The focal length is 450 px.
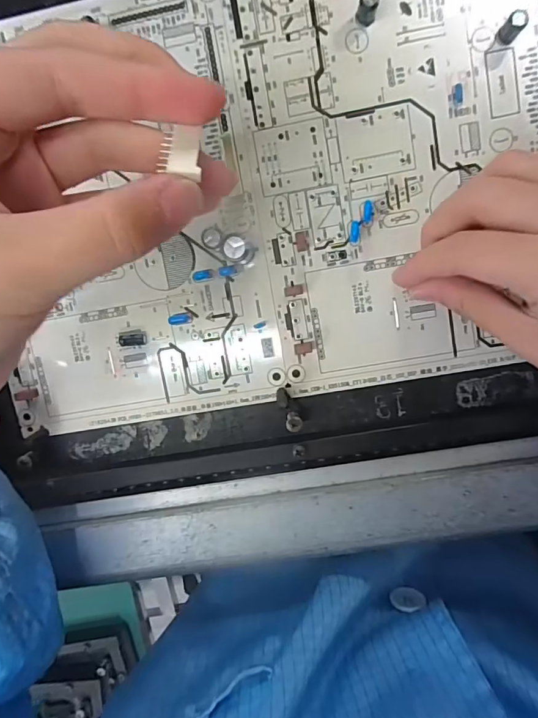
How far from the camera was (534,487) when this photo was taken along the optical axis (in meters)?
0.214

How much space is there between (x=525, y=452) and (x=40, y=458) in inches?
9.56

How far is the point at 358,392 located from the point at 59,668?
0.396 meters

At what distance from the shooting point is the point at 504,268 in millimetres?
157

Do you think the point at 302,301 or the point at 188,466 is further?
the point at 188,466

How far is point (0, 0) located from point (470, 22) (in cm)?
21.2

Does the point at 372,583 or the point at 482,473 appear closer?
the point at 482,473

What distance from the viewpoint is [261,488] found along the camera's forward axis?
23.1 centimetres

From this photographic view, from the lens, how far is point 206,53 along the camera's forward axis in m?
0.205

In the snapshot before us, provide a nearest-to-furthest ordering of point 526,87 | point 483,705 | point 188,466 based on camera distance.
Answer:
point 483,705, point 526,87, point 188,466

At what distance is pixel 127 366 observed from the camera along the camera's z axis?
23.1cm

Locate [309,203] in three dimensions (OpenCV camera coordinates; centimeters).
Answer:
(1.9, -7.3, 21.2)

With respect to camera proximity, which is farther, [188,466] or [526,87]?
[188,466]

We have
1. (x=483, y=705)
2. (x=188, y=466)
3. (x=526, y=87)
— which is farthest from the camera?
(x=188, y=466)

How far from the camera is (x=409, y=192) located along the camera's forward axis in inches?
8.18

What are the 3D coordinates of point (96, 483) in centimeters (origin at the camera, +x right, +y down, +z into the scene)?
(-9.4, 6.7, 24.6)

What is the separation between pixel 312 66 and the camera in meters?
0.202

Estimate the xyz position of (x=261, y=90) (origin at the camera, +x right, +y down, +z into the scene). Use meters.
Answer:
(-0.003, -0.123, 0.206)

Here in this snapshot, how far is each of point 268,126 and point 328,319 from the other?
0.094 meters

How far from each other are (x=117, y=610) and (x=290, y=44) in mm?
477

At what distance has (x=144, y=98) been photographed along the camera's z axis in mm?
114

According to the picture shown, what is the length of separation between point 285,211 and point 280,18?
8.4 cm

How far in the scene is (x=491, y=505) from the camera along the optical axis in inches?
8.54
